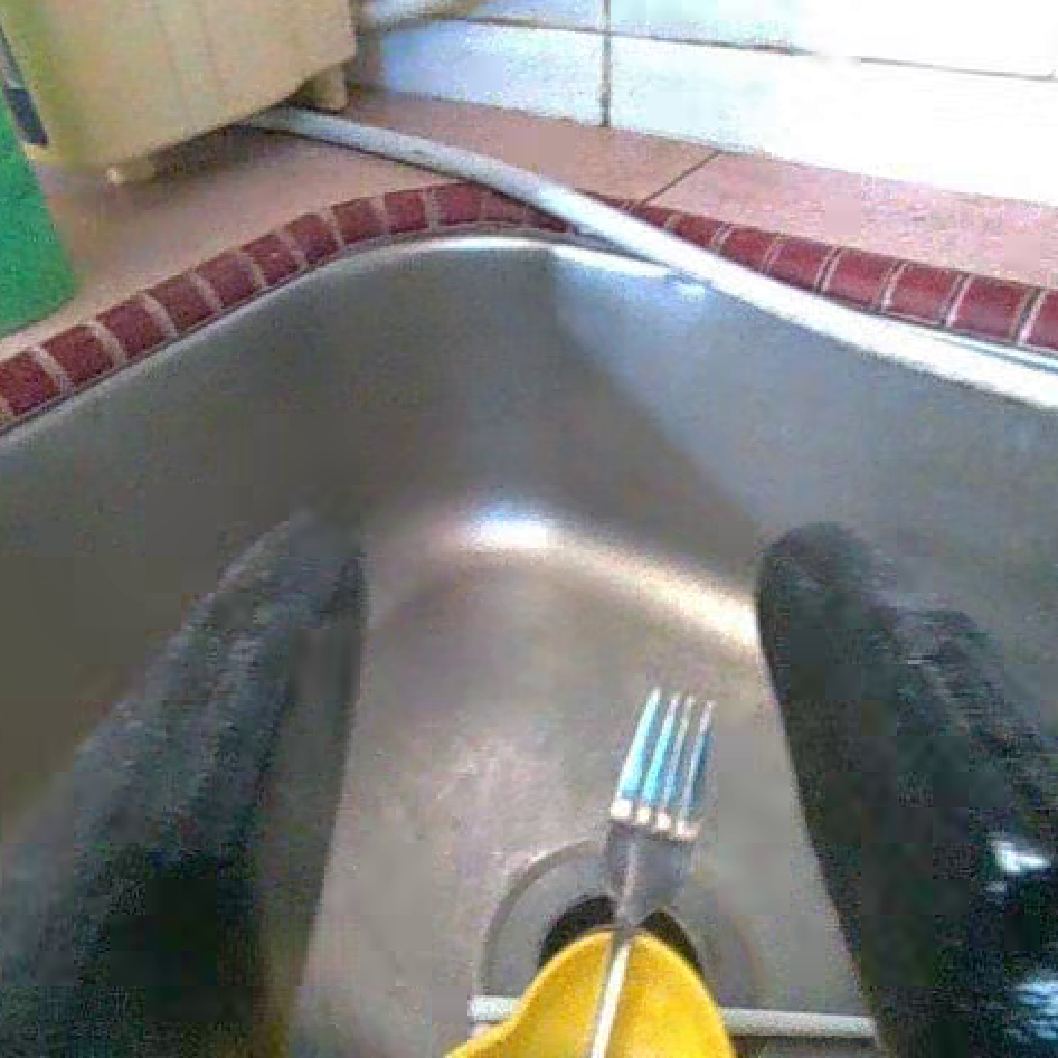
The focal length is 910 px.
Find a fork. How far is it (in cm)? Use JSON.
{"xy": [665, 768], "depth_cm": 28.5}
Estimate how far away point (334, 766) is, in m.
0.080
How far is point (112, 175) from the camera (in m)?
0.363
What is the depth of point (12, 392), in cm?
26.3
